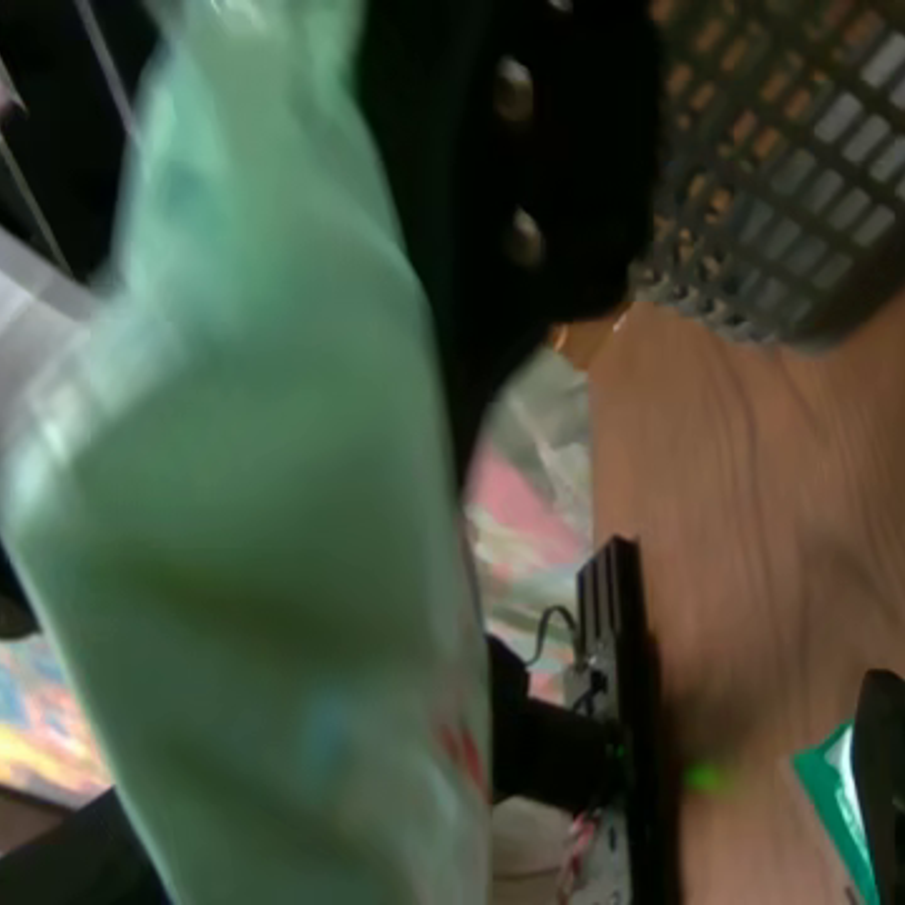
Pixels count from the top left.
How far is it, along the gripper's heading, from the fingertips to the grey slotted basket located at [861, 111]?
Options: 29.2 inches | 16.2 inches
16.2 inches
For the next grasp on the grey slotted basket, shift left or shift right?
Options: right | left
right
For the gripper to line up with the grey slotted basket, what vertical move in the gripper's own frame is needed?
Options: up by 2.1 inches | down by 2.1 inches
up by 2.1 inches
